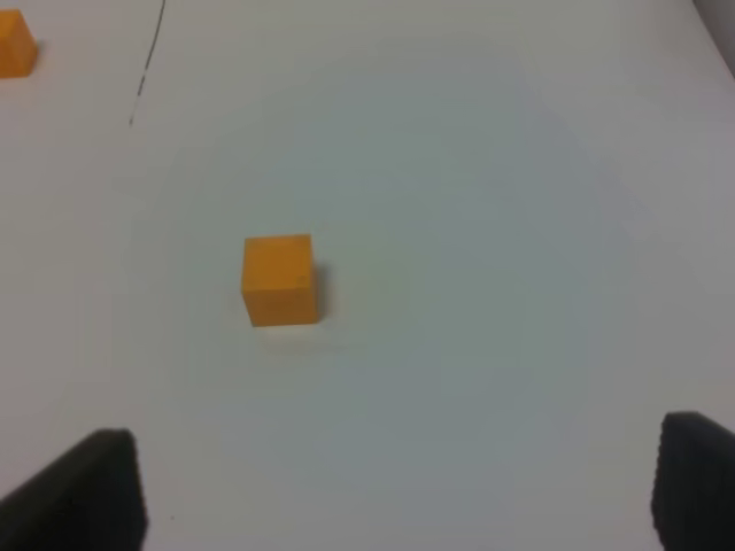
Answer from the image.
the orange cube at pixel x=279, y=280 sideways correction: 0.050 m left.
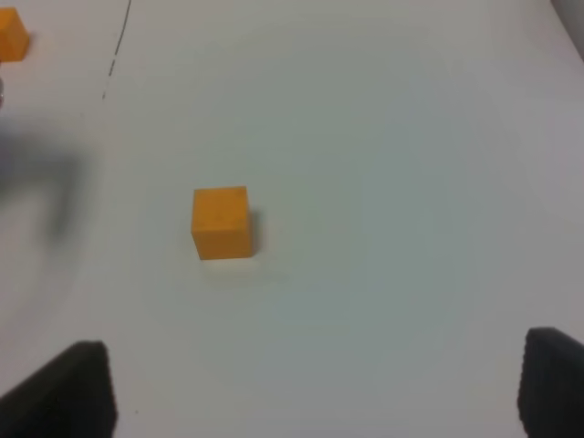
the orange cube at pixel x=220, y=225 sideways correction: 0.051 m left.
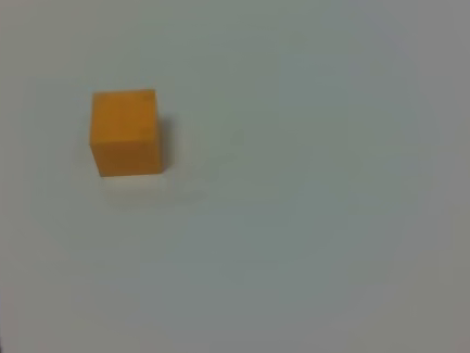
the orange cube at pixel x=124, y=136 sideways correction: 0.051 m left.
